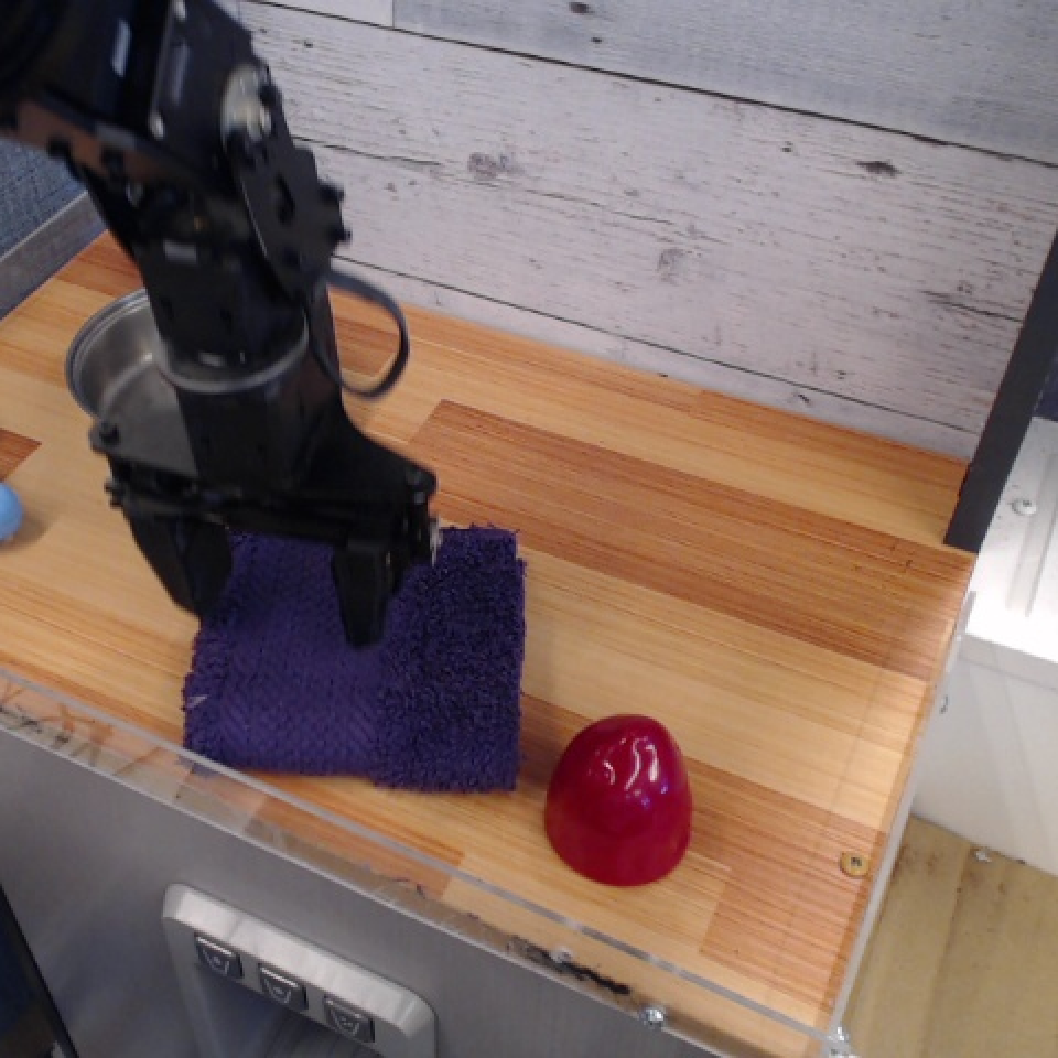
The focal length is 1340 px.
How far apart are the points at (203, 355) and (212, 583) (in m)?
0.11
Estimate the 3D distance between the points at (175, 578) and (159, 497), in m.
0.03
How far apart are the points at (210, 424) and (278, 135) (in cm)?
8.5
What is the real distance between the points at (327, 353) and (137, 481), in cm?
6.8
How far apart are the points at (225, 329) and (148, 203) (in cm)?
3.7
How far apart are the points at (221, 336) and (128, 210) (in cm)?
3.6
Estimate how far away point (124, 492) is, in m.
0.40
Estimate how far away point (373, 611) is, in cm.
38.8
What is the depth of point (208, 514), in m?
0.39
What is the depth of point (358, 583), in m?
0.38
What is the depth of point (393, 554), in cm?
37.7
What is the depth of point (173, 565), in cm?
39.9
